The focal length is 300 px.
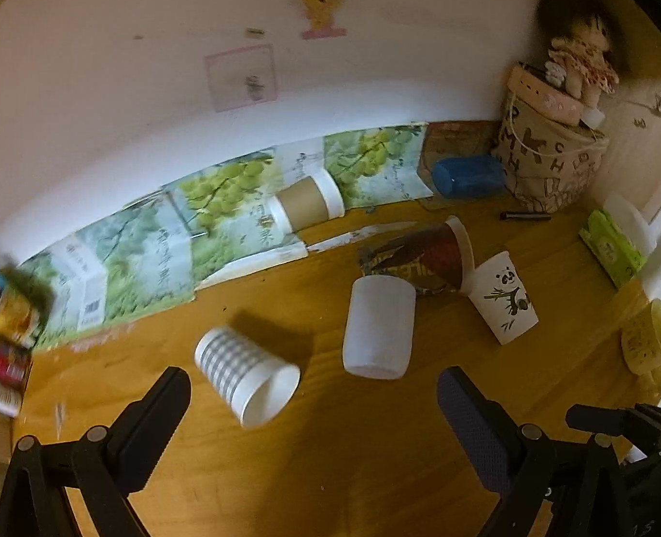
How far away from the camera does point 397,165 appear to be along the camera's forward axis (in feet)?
1.417

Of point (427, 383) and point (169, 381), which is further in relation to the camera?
point (427, 383)

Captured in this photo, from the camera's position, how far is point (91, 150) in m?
0.236

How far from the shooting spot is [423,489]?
0.698 feet

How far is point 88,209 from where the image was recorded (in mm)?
285

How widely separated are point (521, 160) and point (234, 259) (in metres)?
0.463

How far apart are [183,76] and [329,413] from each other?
369 millimetres

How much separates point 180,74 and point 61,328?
40.3 cm

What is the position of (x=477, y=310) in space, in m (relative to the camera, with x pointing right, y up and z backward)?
(0.175, -0.048, -0.319)

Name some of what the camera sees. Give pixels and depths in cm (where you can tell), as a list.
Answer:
- panda cup (505,302): 26.5 cm
- yellow mug (650,343)
- wooden desk (334,483): 22.2 cm
- red-brown printed cup (425,256): 28.2 cm
- blue case (466,177): 38.7 cm
- brown lidded cup (305,201): 35.2 cm

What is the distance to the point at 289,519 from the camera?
0.654ft

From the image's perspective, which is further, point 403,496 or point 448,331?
point 448,331

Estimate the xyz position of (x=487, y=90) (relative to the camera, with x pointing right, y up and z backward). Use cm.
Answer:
(24.7, 27.8, -35.3)

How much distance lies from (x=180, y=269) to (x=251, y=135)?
0.199 metres

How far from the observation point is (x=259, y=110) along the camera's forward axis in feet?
0.971

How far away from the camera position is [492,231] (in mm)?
390

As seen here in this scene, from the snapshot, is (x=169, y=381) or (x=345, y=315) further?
(x=345, y=315)

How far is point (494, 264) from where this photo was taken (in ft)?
0.901
